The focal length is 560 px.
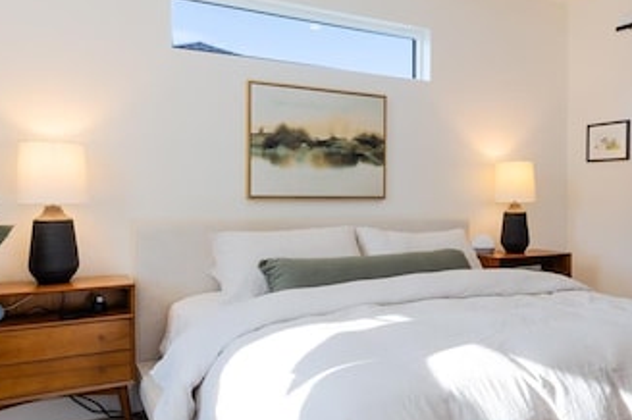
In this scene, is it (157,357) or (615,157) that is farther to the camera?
(615,157)

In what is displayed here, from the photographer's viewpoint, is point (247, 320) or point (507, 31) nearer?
point (247, 320)

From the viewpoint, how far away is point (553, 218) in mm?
4359

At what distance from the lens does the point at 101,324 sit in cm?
262

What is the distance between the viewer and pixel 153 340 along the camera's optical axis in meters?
3.05

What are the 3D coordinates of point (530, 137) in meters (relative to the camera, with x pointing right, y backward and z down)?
(1.69, -4.23, -0.56)

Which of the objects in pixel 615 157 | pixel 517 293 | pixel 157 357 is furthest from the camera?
pixel 615 157

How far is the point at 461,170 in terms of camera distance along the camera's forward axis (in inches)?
155

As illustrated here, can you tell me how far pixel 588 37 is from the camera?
13.8ft

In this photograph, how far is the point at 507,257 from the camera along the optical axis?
3.62 metres

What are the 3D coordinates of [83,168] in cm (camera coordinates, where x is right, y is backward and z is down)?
(-106, -273, -19)

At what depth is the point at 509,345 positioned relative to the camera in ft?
5.41

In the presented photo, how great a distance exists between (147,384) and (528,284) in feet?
5.97

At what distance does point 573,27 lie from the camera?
436 cm

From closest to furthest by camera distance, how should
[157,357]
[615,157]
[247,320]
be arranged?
1. [247,320]
2. [157,357]
3. [615,157]

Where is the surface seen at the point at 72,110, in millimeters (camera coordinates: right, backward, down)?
(-1204, -2950, -499)

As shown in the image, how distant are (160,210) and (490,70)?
8.34ft

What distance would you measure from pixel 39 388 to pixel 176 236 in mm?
946

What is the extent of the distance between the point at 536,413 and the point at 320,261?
1481 mm

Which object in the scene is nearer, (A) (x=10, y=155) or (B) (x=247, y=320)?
(B) (x=247, y=320)

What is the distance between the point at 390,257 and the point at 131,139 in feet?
4.88

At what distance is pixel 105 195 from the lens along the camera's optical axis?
3003 millimetres

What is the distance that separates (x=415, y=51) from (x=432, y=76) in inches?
8.9
